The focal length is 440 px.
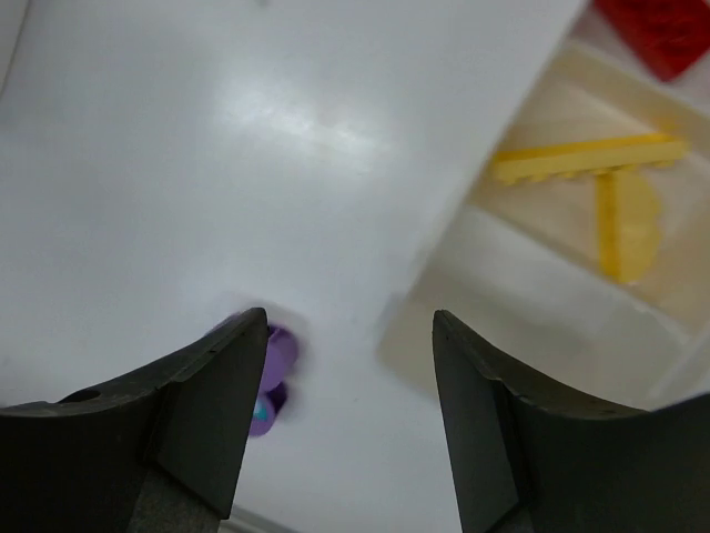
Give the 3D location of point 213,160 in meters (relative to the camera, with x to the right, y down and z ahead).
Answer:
(-0.105, -0.071, 0.302)

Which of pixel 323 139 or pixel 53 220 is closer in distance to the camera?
pixel 323 139

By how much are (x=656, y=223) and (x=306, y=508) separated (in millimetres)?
324

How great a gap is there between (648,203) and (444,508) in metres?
0.26

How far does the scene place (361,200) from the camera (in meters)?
0.29

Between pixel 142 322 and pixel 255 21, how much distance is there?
0.23 metres

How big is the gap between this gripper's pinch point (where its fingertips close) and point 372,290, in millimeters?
154

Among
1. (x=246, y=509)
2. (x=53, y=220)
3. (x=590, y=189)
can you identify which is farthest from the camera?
(x=246, y=509)

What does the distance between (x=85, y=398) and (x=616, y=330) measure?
293 millimetres

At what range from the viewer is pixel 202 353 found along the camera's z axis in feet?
0.33

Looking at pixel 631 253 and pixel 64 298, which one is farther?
pixel 64 298

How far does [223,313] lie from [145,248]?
3.00 inches

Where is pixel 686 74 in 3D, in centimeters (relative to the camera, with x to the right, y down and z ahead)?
(18.0, -10.5, 24.1)

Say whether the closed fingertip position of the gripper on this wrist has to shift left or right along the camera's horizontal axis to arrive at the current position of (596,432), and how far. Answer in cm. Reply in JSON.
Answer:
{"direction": "right", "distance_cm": 3.0}

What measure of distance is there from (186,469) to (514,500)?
6.1cm

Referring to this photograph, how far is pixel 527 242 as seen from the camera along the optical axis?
0.27 metres

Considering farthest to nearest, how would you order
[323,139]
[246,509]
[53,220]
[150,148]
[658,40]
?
1. [246,509]
2. [53,220]
3. [150,148]
4. [323,139]
5. [658,40]

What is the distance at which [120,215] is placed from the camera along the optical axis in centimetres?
32.3

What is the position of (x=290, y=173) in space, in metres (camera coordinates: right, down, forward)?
(-0.051, -0.061, 0.295)

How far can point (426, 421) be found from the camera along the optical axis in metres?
0.32

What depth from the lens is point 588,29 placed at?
0.24m

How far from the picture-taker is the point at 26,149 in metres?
0.32

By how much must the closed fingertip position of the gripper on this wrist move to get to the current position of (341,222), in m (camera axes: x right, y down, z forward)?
(-0.010, -0.047, 0.147)

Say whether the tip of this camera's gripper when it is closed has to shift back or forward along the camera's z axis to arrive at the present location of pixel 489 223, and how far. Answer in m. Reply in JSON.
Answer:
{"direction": "forward", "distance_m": 0.125}

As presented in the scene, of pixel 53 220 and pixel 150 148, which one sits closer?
pixel 150 148

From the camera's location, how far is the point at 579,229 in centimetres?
26.7

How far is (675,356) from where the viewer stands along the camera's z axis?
0.28m
